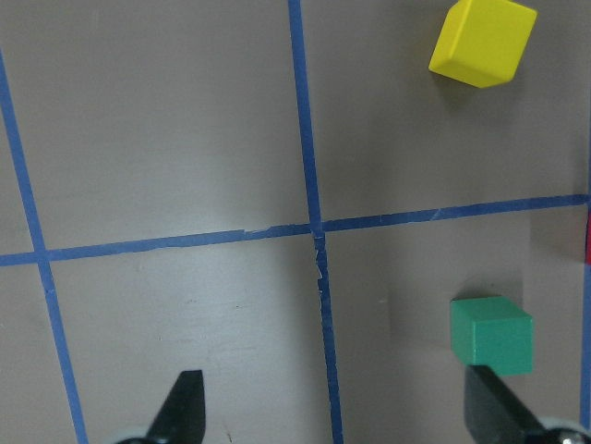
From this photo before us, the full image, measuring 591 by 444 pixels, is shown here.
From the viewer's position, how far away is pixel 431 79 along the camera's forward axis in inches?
13.73

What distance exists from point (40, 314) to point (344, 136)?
309mm

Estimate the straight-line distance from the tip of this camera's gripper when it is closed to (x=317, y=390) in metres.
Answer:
0.258

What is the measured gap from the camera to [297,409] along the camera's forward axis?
0.402 metres

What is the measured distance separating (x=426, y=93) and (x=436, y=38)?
0.043 meters

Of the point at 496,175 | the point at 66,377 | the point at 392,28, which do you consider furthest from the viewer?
the point at 66,377

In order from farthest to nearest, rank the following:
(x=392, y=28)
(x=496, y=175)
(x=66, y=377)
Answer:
(x=66, y=377), (x=496, y=175), (x=392, y=28)

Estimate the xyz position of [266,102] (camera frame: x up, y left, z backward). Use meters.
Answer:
(0.099, 0.026, -0.349)

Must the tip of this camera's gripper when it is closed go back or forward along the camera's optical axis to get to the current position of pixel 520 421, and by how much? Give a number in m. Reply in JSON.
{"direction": "back", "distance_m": 0.050}

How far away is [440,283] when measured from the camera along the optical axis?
383mm

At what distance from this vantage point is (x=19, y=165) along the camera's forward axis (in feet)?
1.161

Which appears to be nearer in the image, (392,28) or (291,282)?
(392,28)

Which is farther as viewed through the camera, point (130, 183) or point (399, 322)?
point (399, 322)

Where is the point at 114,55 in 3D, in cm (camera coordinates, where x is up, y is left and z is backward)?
(13.3, 14.5, -33.9)

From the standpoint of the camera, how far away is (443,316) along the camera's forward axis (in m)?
0.389

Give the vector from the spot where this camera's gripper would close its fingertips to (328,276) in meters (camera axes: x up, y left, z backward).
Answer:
(0.011, -0.014, -0.218)

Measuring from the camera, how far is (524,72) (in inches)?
13.77

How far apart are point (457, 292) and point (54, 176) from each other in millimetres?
362

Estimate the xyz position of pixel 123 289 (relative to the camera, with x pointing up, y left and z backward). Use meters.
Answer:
(-0.057, 0.153, -0.376)

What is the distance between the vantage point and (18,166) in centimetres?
35.4

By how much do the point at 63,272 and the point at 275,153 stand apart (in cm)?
21.2

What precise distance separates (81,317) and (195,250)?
12.0cm

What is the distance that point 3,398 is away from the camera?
393 millimetres

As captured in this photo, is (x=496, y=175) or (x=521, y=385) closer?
(x=496, y=175)

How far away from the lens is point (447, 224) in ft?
1.222

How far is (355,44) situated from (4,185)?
31.2 centimetres

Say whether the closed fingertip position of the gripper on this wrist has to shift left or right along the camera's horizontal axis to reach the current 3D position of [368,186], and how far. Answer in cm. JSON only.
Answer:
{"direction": "right", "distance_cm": 4.8}
